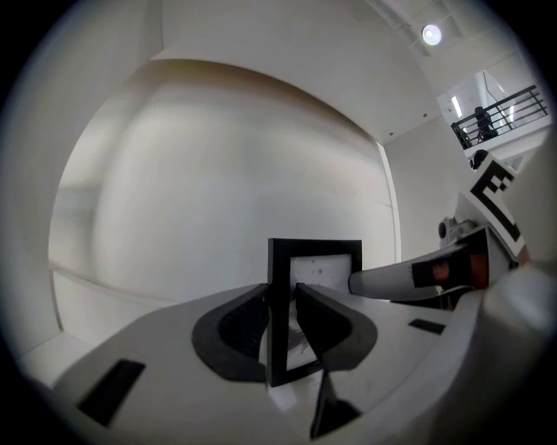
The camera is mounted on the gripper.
distance from camera to the white wall near [244, 156] ... 20.5cm
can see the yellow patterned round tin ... no
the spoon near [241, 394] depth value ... not in the image
